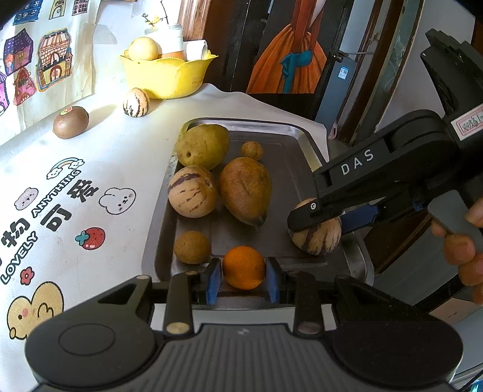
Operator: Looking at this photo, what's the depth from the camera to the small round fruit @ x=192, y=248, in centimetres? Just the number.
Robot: 16.7
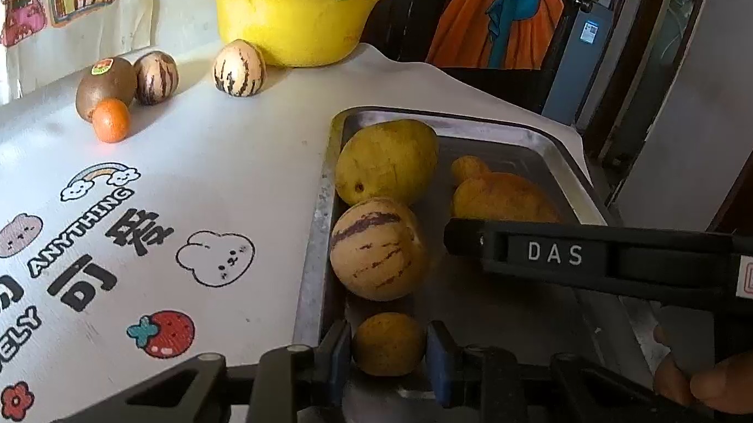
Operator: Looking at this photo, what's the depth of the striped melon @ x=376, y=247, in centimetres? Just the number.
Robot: 17.1
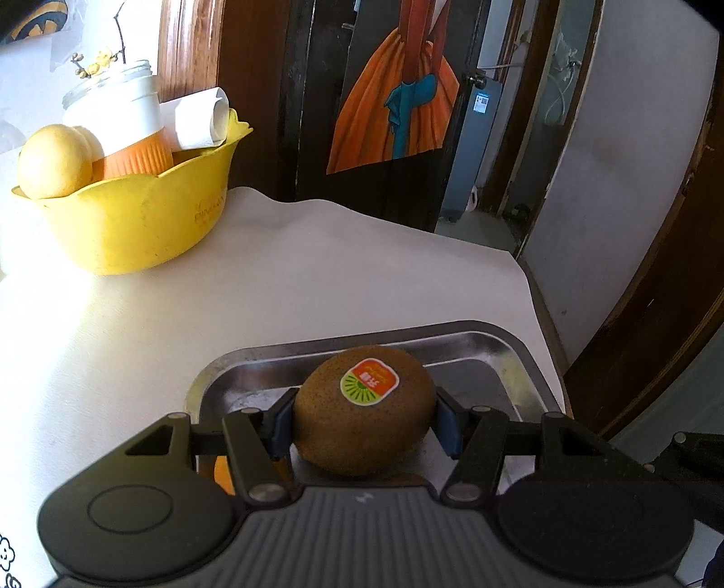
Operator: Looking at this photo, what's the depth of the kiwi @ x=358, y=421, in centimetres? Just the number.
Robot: 11.1
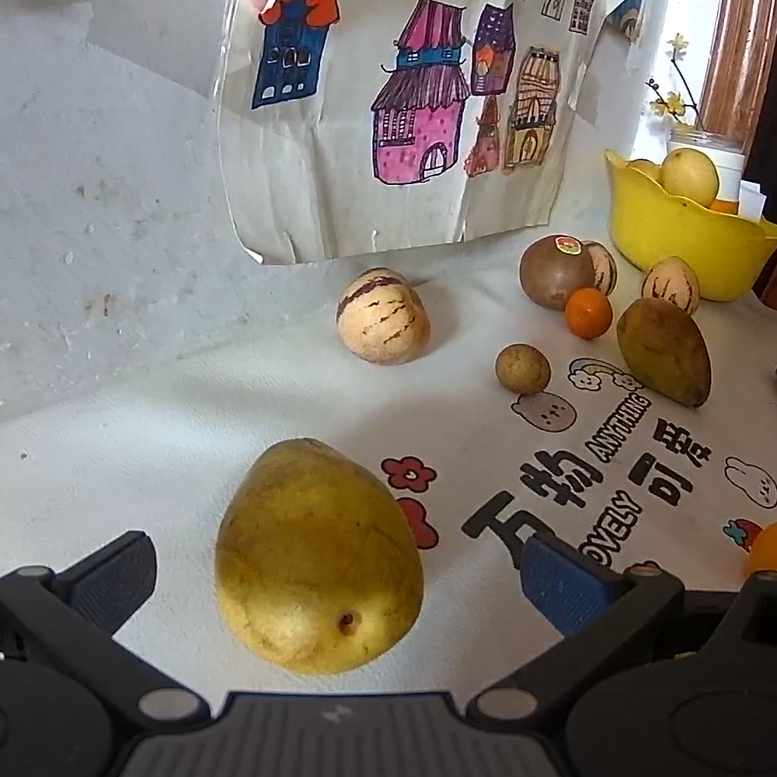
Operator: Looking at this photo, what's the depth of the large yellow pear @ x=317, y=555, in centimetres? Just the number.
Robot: 12.6
